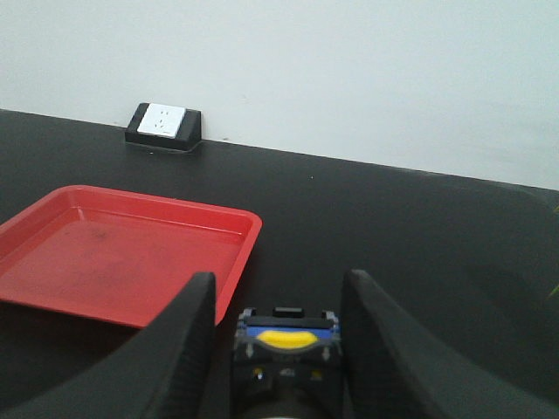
Input: Estimate depth: the surface at (328, 110).
Output: approximately 951 mm
Input: Estimate depth: the surface at (313, 191).
Output: approximately 828 mm
Input: Estimate depth: the surface at (215, 124).
Output: approximately 1013 mm
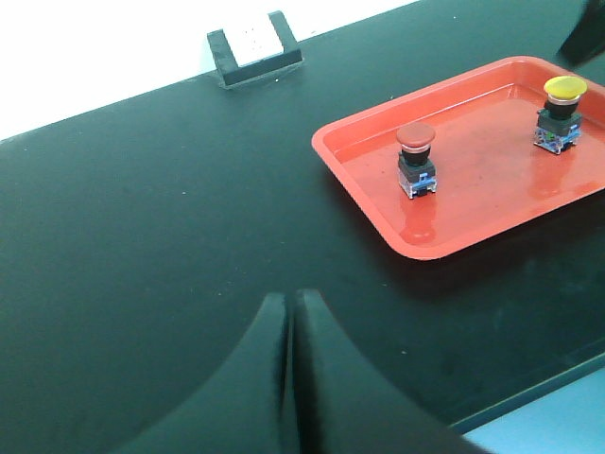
Input: Estimate depth: the surface at (17, 260).
Output: approximately 568 mm
Input: Estimate depth: the surface at (390, 293).
Output: approximately 426 mm
Input: Estimate depth: the surface at (123, 378).
Output: approximately 414 mm
